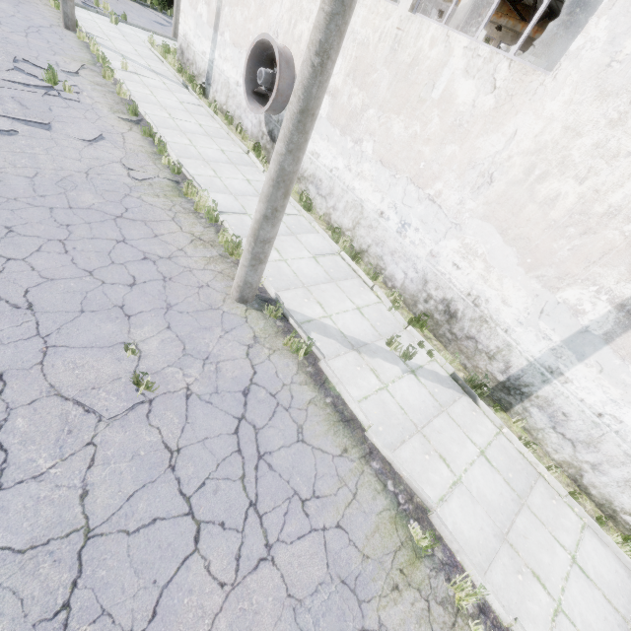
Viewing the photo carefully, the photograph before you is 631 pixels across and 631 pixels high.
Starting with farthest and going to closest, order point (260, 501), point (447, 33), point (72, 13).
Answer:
point (72, 13) → point (447, 33) → point (260, 501)

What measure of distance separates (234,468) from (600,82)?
836 cm

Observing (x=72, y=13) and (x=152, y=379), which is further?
(x=72, y=13)

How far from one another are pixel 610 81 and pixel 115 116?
12.3 meters

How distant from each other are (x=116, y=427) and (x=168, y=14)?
113 ft

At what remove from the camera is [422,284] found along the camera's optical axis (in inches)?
327

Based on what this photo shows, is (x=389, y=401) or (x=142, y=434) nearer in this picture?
(x=142, y=434)

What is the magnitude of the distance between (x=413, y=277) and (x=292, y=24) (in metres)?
8.95

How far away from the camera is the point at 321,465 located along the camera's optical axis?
187 inches

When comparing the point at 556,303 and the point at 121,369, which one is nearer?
the point at 121,369

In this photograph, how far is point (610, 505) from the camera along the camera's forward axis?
20.4 ft

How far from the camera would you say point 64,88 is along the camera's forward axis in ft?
31.4

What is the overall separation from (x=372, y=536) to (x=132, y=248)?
6.53 m

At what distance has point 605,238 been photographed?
5.53 meters

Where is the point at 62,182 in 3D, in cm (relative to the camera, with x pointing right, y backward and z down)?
(-548, -683, -287)

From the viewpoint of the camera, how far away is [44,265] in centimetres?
526

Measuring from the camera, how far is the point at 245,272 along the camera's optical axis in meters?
5.92

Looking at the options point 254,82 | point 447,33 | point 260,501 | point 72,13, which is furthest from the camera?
point 72,13

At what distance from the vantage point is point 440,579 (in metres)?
4.31

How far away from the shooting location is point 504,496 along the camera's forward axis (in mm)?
5684

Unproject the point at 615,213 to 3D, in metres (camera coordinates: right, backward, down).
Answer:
(5.12, -5.38, -1.74)

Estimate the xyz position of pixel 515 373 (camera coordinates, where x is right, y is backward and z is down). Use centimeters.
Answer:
(446, -705, 129)

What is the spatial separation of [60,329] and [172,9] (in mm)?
34147
